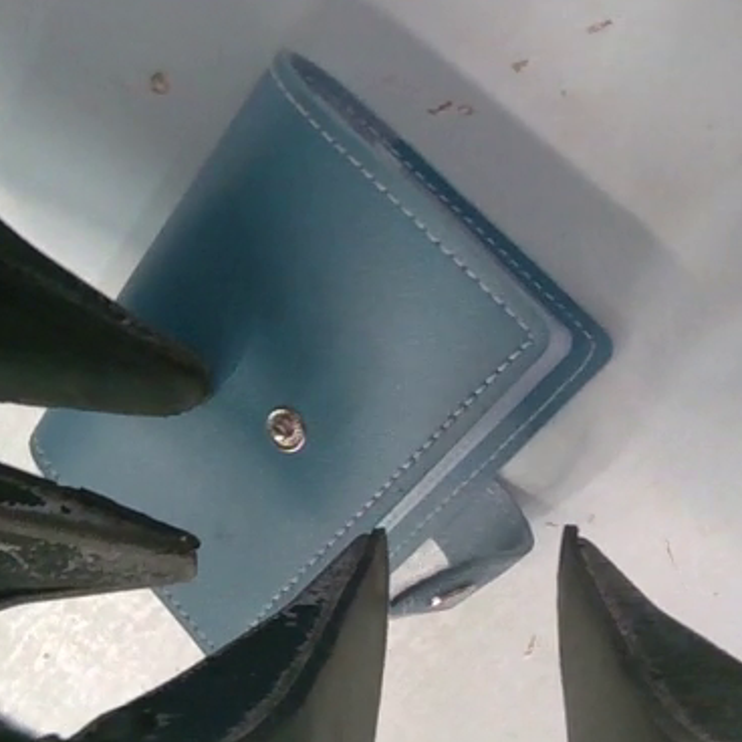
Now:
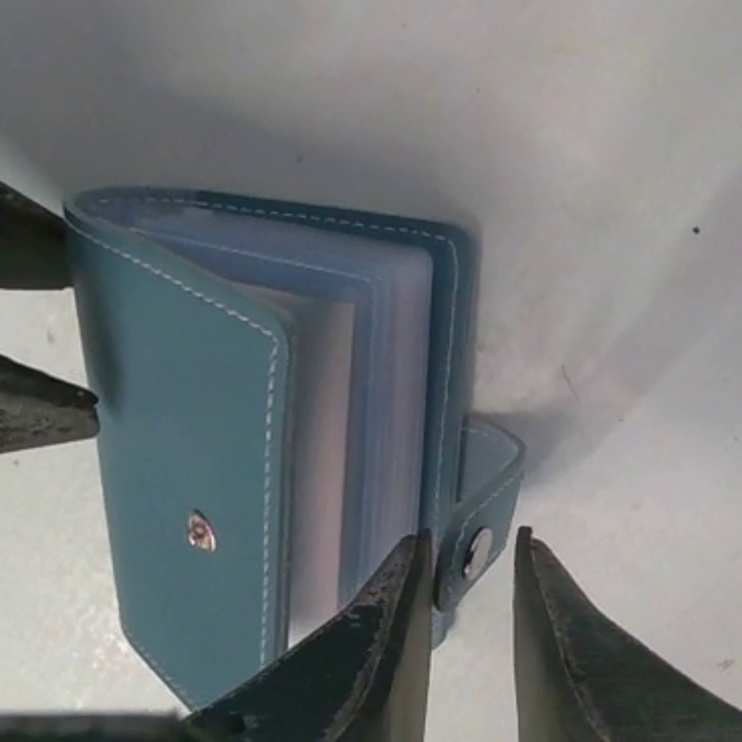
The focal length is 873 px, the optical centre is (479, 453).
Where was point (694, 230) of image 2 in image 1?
out of view
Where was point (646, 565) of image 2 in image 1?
hidden
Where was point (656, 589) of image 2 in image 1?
hidden
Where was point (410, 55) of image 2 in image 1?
[564, 261]
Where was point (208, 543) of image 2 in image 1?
hidden
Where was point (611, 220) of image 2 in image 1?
[734, 423]
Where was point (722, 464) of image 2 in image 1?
out of view
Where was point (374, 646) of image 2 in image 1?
on the gripper
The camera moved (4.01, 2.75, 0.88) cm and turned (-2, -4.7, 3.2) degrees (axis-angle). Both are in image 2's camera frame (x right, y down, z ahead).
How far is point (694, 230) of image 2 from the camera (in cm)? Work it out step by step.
Same point in image 1: out of view, so can't triangulate
Depth ≈ 15.7 cm
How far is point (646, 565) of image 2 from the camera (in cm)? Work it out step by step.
Same point in image 1: hidden, so can't triangulate
Depth ≈ 19.2 cm
